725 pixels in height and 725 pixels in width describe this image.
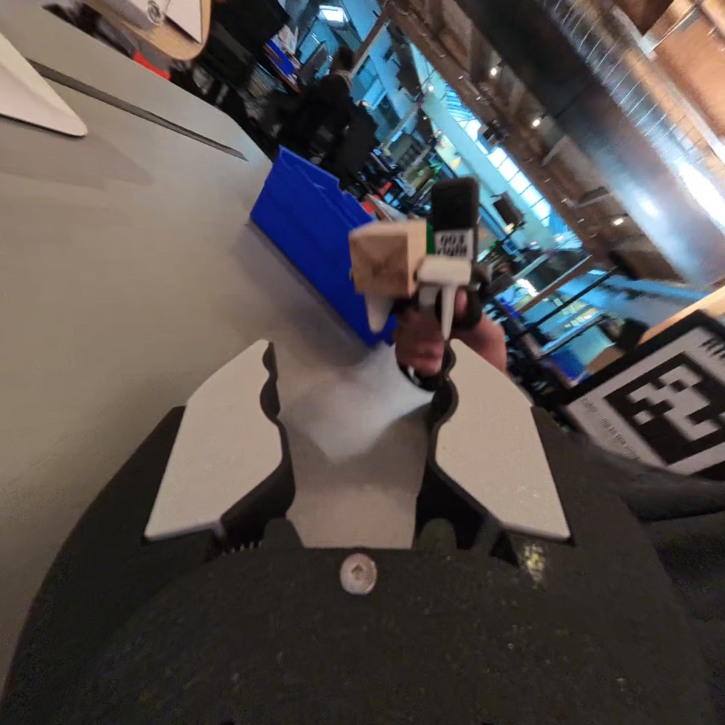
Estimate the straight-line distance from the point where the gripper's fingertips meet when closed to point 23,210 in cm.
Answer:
25.4

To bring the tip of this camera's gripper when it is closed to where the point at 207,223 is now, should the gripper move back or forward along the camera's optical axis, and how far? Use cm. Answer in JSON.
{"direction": "forward", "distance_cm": 21.5}

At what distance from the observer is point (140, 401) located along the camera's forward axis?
18.3 centimetres

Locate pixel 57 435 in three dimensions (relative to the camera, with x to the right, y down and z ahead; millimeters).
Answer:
(-147, 35, 147)

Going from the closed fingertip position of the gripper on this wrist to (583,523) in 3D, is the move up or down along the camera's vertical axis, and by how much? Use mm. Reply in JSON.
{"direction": "down", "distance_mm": 41}

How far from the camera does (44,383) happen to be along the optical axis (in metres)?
0.156

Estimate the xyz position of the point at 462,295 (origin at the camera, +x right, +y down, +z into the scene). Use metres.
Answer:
(0.083, -0.056, 0.254)

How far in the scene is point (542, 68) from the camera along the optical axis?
3.110 meters

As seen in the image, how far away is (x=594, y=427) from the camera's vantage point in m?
0.627

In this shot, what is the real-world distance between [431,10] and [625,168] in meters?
4.025

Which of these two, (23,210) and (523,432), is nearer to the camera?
(523,432)

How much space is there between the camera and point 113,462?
6.11 inches

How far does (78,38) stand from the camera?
41.2 cm

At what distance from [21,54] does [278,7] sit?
2.835 m

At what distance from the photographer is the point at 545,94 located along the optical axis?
3.244 meters

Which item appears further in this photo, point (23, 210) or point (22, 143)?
point (22, 143)

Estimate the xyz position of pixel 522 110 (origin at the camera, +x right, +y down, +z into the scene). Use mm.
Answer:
(2565, -4027, 4867)

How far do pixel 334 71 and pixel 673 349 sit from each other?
3.768 meters

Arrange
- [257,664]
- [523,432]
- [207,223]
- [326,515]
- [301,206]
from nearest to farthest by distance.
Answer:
[257,664] → [523,432] → [326,515] → [207,223] → [301,206]

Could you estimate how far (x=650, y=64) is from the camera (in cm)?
251.2

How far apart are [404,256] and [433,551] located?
16.0 centimetres

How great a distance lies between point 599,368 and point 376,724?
284.5 cm

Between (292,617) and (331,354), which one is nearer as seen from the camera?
(292,617)

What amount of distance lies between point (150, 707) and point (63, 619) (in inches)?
0.91

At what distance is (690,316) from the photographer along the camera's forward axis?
558mm

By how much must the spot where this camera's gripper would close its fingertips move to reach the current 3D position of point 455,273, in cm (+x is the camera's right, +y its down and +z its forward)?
(6.4, -5.1, 6.3)

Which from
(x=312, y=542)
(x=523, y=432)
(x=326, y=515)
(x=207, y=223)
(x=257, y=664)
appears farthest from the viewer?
(x=207, y=223)
